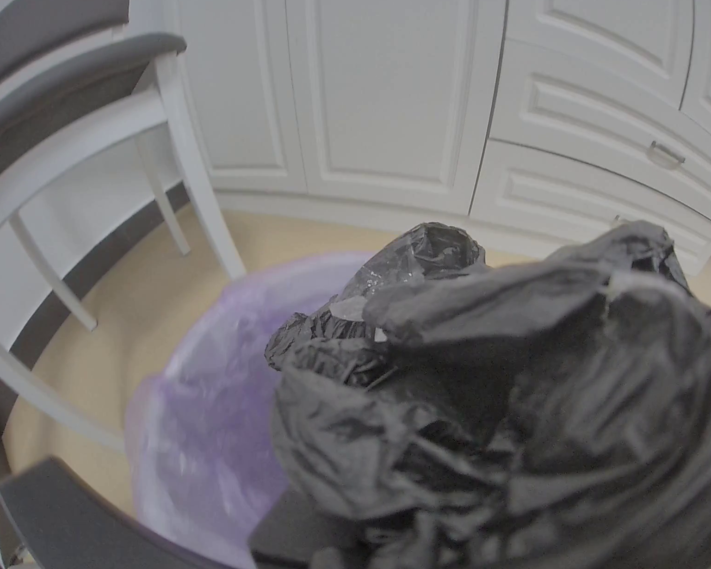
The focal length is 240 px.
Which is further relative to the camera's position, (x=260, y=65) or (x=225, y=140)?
(x=225, y=140)

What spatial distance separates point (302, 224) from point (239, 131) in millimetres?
304

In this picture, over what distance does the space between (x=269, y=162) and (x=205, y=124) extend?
0.240 m

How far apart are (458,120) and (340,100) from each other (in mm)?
236

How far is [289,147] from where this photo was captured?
0.513 metres

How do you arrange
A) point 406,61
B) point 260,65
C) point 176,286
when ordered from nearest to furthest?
point 406,61
point 260,65
point 176,286

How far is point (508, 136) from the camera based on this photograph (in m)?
0.341

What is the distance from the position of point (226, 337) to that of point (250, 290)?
3.4 cm

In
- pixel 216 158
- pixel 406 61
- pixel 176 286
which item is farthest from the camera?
pixel 216 158

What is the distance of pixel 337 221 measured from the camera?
646 mm

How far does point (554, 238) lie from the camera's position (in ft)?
1.479

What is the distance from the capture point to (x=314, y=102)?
0.417 metres

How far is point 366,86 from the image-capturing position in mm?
368

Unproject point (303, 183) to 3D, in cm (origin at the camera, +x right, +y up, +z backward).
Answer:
(-13.7, 25.6, -58.0)

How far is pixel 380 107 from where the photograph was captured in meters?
0.391

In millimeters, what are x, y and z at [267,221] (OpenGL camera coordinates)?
(-264, 184, -684)

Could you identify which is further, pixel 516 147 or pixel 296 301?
pixel 516 147

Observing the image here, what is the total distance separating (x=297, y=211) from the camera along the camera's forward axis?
66.6 centimetres

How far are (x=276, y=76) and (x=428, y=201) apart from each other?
0.437 metres

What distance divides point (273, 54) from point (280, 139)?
0.195 m

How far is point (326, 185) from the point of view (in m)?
0.563

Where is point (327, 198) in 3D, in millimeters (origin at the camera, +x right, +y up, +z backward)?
(-74, 222, -598)

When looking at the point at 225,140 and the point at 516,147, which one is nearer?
the point at 516,147
